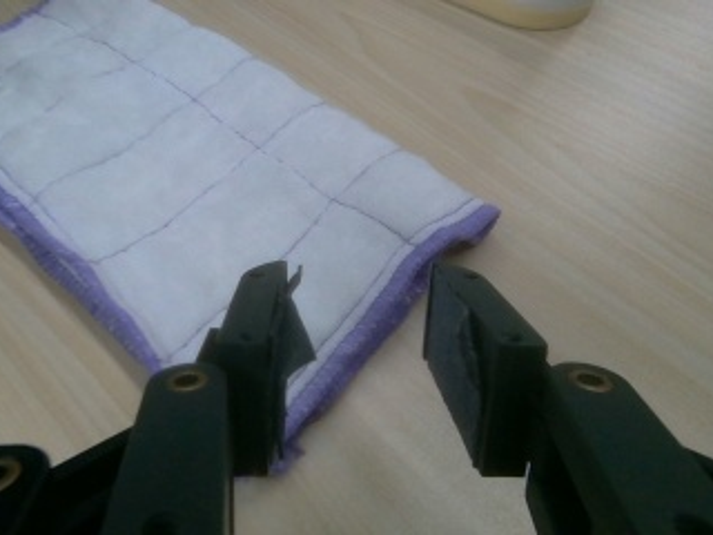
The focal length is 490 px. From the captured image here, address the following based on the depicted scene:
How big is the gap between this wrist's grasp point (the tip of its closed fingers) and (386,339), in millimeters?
60

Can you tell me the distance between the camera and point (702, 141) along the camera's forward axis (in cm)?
22.3

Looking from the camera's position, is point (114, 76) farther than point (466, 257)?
Yes

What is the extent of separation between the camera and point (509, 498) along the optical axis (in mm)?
145

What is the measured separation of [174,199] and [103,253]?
0.121 feet

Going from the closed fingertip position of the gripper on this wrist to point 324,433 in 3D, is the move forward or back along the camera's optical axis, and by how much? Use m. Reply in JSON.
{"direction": "forward", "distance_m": 0.040}

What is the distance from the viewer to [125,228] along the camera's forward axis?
186 millimetres

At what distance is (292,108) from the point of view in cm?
22.6

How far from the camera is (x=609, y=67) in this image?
24.8cm

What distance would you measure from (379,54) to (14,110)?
18.2 cm

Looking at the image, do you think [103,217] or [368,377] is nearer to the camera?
[368,377]

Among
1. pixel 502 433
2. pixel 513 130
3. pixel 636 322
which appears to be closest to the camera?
pixel 502 433

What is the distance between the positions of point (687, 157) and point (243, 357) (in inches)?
8.79

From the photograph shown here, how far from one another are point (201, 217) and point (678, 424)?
180mm

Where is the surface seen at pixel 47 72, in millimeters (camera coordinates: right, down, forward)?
(-160, -101, 236)

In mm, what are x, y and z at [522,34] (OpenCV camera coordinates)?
(86, -122, 261)

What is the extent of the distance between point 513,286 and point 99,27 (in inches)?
10.10

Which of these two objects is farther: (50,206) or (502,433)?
(50,206)

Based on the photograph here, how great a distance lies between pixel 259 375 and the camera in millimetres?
70

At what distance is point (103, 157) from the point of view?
0.21 meters

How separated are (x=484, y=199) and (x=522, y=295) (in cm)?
4.5

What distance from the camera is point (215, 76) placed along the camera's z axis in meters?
0.24

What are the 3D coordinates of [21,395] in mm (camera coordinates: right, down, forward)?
(-115, 44, 154)

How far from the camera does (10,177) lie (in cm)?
19.4

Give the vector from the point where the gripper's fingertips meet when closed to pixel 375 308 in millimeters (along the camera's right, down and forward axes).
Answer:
(8, 5, 54)

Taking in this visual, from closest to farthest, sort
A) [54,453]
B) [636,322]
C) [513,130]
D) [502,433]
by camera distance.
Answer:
[502,433]
[54,453]
[636,322]
[513,130]

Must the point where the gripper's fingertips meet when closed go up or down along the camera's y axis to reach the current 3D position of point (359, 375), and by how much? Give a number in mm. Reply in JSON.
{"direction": "down", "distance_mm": 27}
